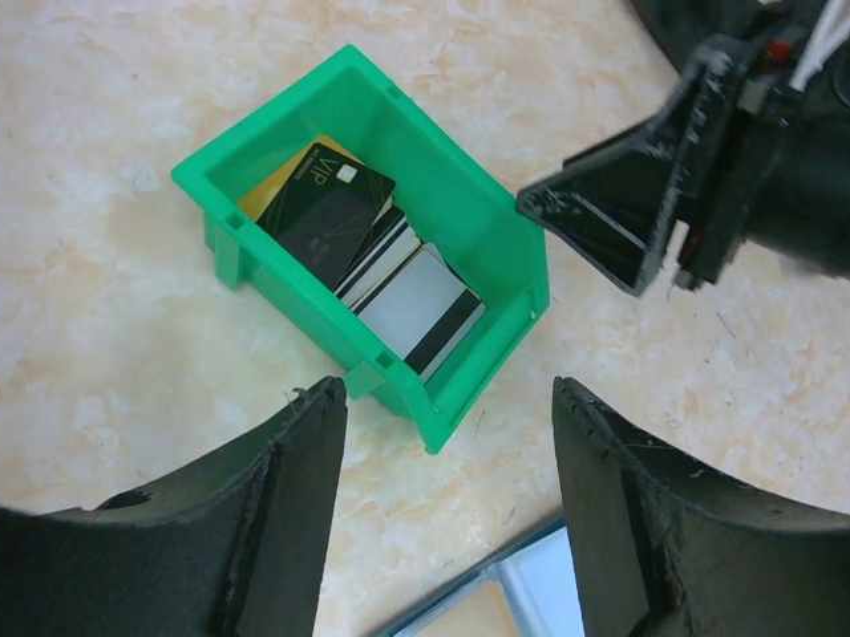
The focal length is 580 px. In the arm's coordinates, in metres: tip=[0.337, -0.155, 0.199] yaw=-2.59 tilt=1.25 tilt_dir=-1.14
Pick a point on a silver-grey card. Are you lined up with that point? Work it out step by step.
Silver-grey card: pixel (419, 305)
Going straight down, the gripper lands at: (336, 467)
Offset right in the picture ≈ 0.040 m
Offset up in the picture ≈ 0.093 m
Picture right, in the arm's axes = (cos(yaw), sin(yaw)) = (cos(-2.59), sin(-2.59)) = (-0.852, -0.524)
Picture up, in the arm's axes = (-sin(yaw), cos(yaw)) = (0.524, -0.852)
Move = offset right · picture right + offset up · picture up = 0.040 · (-0.852, -0.524) + 0.093 · (0.524, -0.852) = (0.015, -0.100) m
Target = tip + move = (0.337, -0.155) + (0.015, -0.100) = (0.352, -0.255) m
Length of the move = √(0.015² + (-0.100)²) = 0.101 m
Lined up (within 0.02 m)? 0.101 ≥ 0.02, so no
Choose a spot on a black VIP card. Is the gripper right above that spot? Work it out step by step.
Black VIP card: pixel (328, 212)
Going straight down, the gripper lands at: (336, 467)
Offset right in the picture ≈ -0.019 m
Offset up in the picture ≈ 0.133 m
Picture right, in the arm's axes = (cos(yaw), sin(yaw)) = (cos(-2.59), sin(-2.59)) = (-0.852, -0.524)
Picture up, in the arm's axes = (-sin(yaw), cos(yaw)) = (0.524, -0.852)
Move = offset right · picture right + offset up · picture up = -0.019 · (-0.852, -0.524) + 0.133 · (0.524, -0.852) = (0.086, -0.103) m
Target = tip + move = (0.337, -0.155) + (0.086, -0.103) = (0.423, -0.258) m
Length of the move = √(0.086² + (-0.103)²) = 0.134 m
Lined up (within 0.02 m)? 0.134 ≥ 0.02, so no
